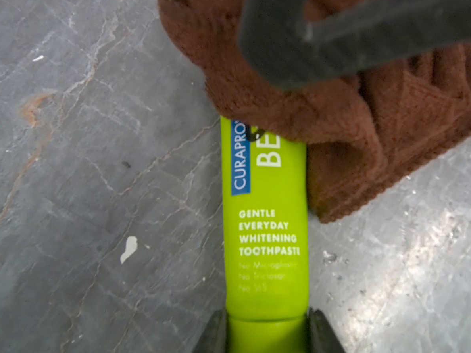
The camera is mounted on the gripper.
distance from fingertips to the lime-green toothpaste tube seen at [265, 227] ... 3.3 centimetres
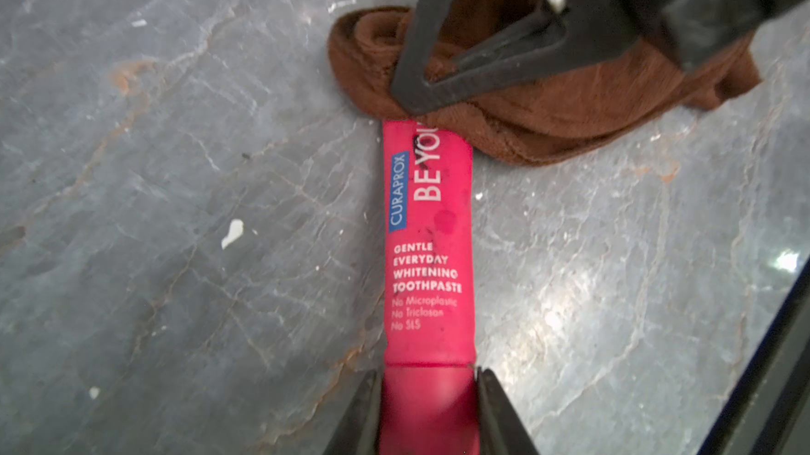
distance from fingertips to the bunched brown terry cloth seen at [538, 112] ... 10.1 centimetres
